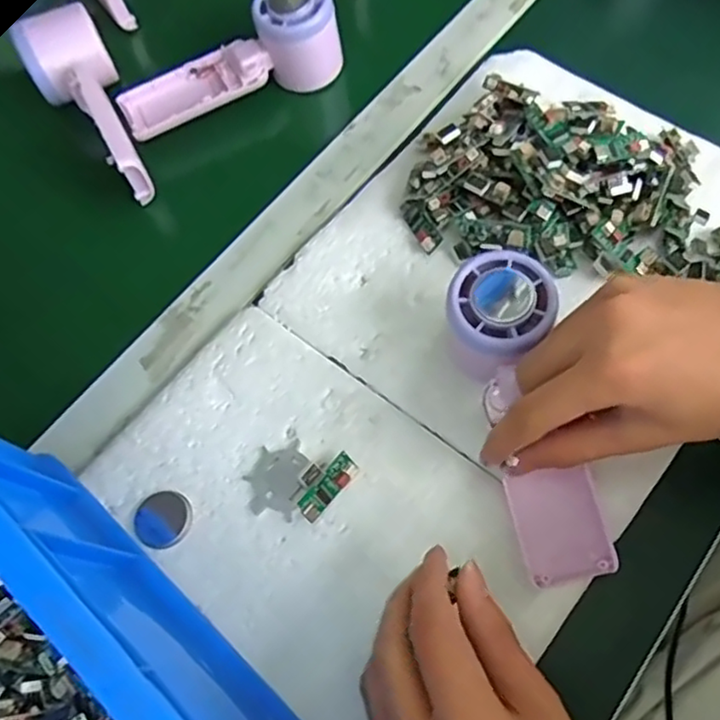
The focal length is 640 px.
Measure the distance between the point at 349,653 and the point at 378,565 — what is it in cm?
4.4

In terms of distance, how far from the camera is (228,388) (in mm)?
376

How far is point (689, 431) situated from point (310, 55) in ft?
1.186

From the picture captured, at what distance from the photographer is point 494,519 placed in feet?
1.096

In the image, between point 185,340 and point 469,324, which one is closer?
point 469,324

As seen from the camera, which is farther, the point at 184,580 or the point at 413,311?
the point at 413,311

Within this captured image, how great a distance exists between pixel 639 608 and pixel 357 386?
1.327 ft

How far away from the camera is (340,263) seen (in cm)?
40.7

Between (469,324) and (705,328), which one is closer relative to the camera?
(705,328)

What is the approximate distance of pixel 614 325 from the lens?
0.851ft

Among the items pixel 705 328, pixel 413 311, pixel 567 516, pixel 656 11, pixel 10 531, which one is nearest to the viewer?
pixel 10 531

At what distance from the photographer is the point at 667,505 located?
602 millimetres

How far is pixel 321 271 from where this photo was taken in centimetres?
40.5

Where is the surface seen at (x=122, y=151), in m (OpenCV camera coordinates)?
(-0.154, -0.135, 0.434)

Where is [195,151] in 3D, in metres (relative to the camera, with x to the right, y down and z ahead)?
(-0.123, -0.156, 0.498)

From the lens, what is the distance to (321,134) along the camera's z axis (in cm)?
52.8

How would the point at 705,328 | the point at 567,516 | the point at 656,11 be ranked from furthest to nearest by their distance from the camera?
the point at 656,11 > the point at 567,516 > the point at 705,328

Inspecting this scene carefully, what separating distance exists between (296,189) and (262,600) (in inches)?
10.52

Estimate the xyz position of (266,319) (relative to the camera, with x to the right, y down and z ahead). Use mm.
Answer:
(-56, -24, 395)

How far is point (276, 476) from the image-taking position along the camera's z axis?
35.0cm

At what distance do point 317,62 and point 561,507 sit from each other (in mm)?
354

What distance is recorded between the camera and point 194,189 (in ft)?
1.659

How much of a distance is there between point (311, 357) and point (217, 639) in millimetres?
160
